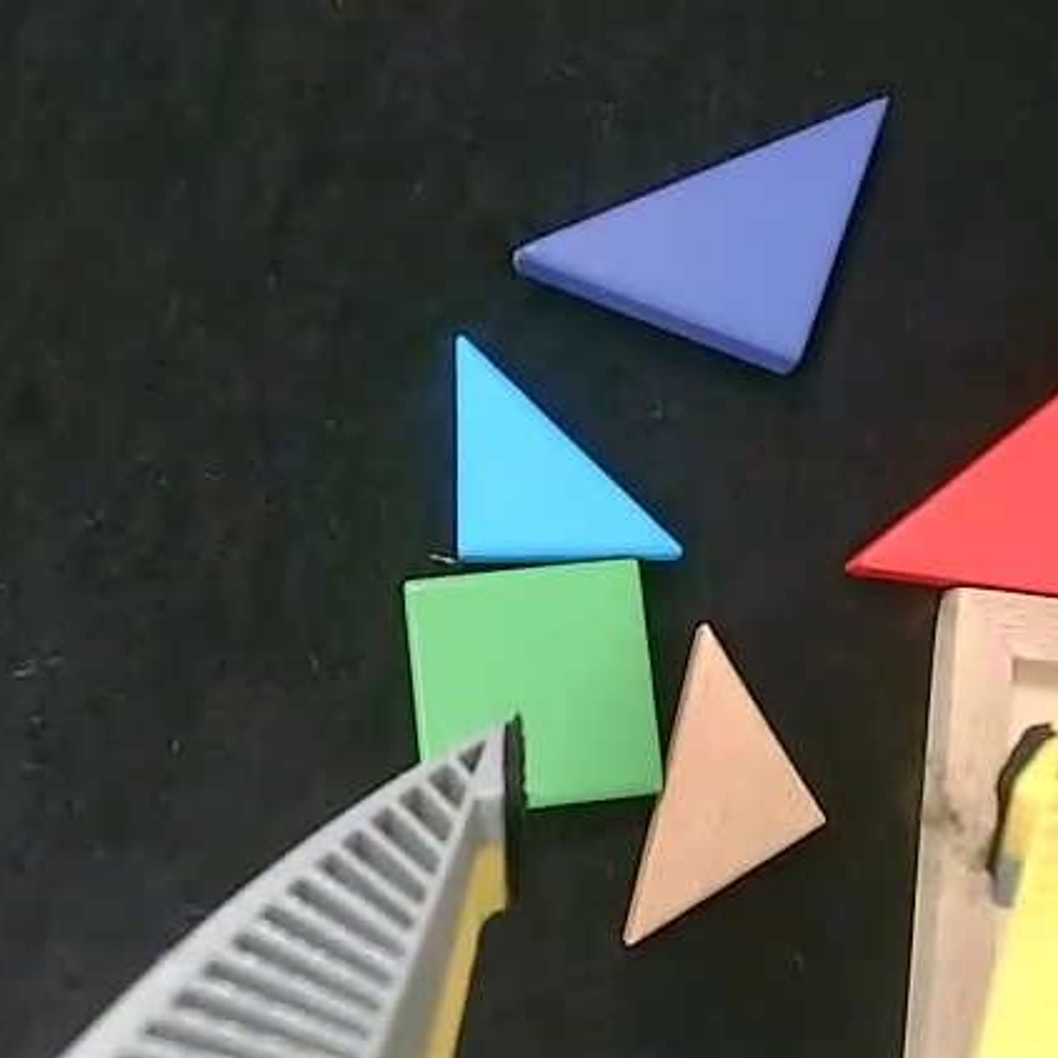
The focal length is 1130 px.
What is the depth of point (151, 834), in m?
0.168
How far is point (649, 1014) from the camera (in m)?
0.171
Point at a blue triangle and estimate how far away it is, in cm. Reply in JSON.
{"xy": [531, 476], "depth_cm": 17.1}
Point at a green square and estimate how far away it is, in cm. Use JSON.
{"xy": [531, 681], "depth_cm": 16.6}
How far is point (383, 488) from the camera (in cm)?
17.7
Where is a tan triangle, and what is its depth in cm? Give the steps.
Position in the image: (719, 789)
Edge pixels: (666, 784), (824, 822)
Size in pixels = √((824 − 666)² + (822 − 784)²) = 163 px
Actual size ≈ 2.4 cm
Distance = focal length × actual size / size in pixels = 1130 × 2.4 / 163 = 16.6 cm
